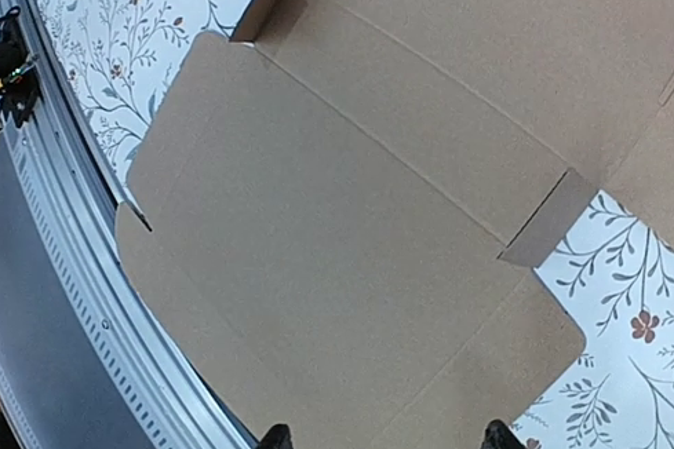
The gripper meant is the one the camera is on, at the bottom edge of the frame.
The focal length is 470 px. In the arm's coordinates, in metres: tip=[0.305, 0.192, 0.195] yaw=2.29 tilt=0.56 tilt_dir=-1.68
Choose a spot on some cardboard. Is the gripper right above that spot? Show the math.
Cardboard: at (478, 43)
Spot straight below the gripper: (509, 281)
Offset right in the image ≈ -0.014 m
Offset up in the image ≈ 0.141 m
Image right, in the arm's axes = (cos(yaw), sin(yaw)) = (cos(2.29), sin(2.29)) = (-0.659, 0.752)
Image up, in the arm's axes = (-sin(yaw), cos(yaw)) = (-0.752, -0.659)
Move = offset right × image right + offset up × image up = -0.014 × (-0.659, 0.752) + 0.141 × (-0.752, -0.659) = (-0.097, -0.103) m
Target = tip + move = (0.305, 0.192) + (-0.097, -0.103) = (0.208, 0.089) m
Distance to move = √((-0.097)² + (-0.103)²) = 0.141 m
Lined up (within 0.02 m)? 0.141 ≥ 0.02, so no
